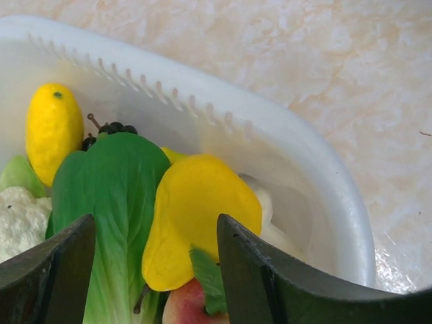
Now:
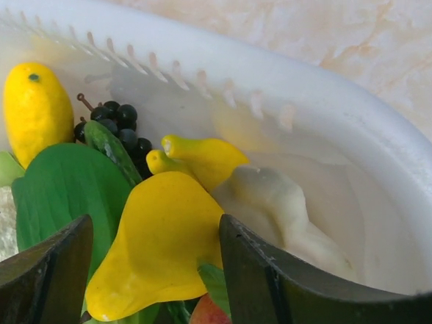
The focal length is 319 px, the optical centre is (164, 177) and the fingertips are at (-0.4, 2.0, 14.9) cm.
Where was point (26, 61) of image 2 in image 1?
[51, 82]
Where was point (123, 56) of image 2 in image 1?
[136, 82]
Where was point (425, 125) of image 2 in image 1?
[365, 159]
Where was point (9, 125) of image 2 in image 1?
[30, 132]
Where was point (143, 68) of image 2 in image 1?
[150, 92]
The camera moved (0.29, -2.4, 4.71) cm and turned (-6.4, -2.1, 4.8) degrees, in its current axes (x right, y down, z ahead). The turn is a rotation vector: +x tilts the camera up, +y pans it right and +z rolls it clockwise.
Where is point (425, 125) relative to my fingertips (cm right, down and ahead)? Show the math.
Same point in image 1: (365, 159)
Lens distortion: small
With the camera's turn undone = (365, 159) rotated by (6.4, 2.1, -4.8) degrees = (381, 104)
Shift in x = 381 − 425 = -44 px
Pixels from centre = 381 − 164 = 217 px
Depth = (focal length × move right − pixels from centre × move ahead) ÷ shift = (319 × 0.29 − 217 × 4.71) ÷ (-44) = (92.51 − 1022.07) ÷ (-44) = -929.56 ÷ (-44) = 21.1 cm
Right of the camera ≈ 17.5 cm
Down from the camera ≈ -3.5 cm
From the fingertips = (right, down, depth) − fingertips = (17.5, -3.5, 21.1) − (-0.4, 2.0, 14.9) = (17.9, -5.5, 6.2) cm
Is that point where the fingertips would close? no
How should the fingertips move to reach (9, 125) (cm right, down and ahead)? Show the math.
Same point in image 1: (30, 132)
Lens distortion: small
With the camera's turn undone = (30, 132) rotated by (6.4, 2.1, -4.8) degrees = (36, 107)
Shift in x = 36 − 9 = 27 px
Pixels from centre = 36 − 164 = -128 px
Depth = (focal length × move right − pixels from centre × move ahead) ÷ shift = (319 × 0.29 − (-128) × 4.71) ÷ 27 = (92.51 − (-602.88)) ÷ 27 = 695.39 ÷ 27 = 25.8 cm
Right of the camera ≈ -12.7 cm
Down from the camera ≈ -4.2 cm
From the fingertips = (right, down, depth) − fingertips = (-12.7, -4.2, 25.8) − (-0.4, 2.0, 14.9) = (-12.3, -6.2, 10.9) cm
Is that point where the fingertips would close? no
